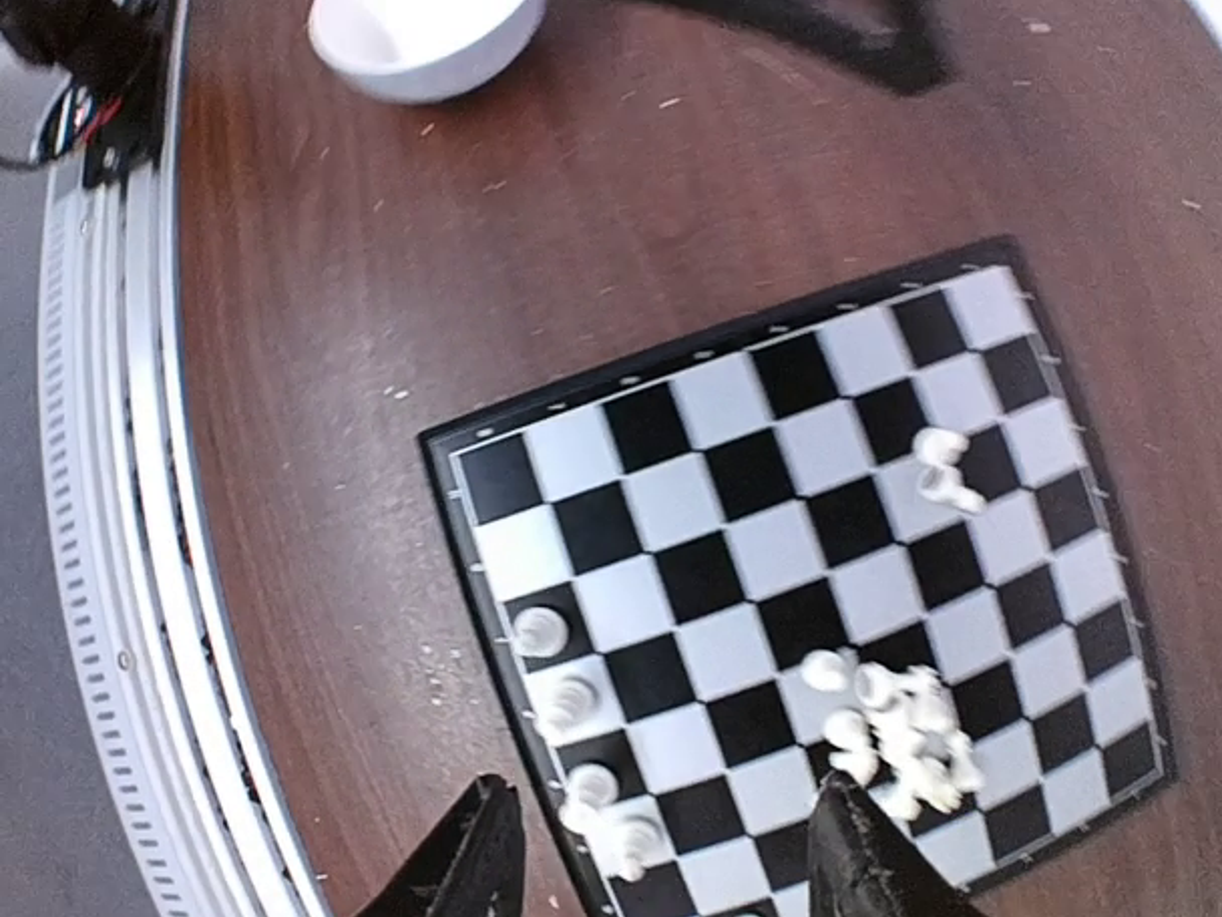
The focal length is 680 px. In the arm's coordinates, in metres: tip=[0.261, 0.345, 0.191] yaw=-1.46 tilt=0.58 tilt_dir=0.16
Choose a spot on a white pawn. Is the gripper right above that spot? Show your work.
White pawn: at (543, 632)
Where the gripper would land: (677, 651)
Error right in the image: about -0.052 m
Error up in the image: about 0.008 m
Image right, in the arm's axes = (cos(yaw), sin(yaw)) = (cos(-1.46), sin(-1.46)) = (0.111, -0.994)
Image up, in the arm's axes = (-sin(yaw), cos(yaw)) = (0.994, 0.111)
Move = error right * image right + error up * image up = -0.052 * (0.111, -0.994) + 0.008 * (0.994, 0.111) = (0.002, 0.053) m
Goal = tip + move = (0.261, 0.345) + (0.002, 0.053) = (0.263, 0.398) m
Distance to move = sqrt(0.002^2 + 0.053^2) = 0.053 m
Lined up (within 0.02 m)? 0.053 >= 0.02, so no
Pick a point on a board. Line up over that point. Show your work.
Board: at (708, 501)
Where the gripper would land: (677, 651)
Error right in the image: about 0.013 m
Error up in the image: about 0.059 m
Image right, in the arm's axes = (cos(yaw), sin(yaw)) = (cos(-1.46), sin(-1.46)) = (0.111, -0.994)
Image up, in the arm's axes = (-sin(yaw), cos(yaw)) = (0.994, 0.111)
Move = error right * image right + error up * image up = 0.013 * (0.111, -0.994) + 0.059 * (0.994, 0.111) = (0.060, -0.006) m
Goal = tip + move = (0.261, 0.345) + (0.060, -0.006) = (0.321, 0.339) m
Distance to move = sqrt(0.060^2 + (-0.006)^2) = 0.060 m
Lined up to begin with (within 0.02 m)? 0.060 >= 0.02, so no
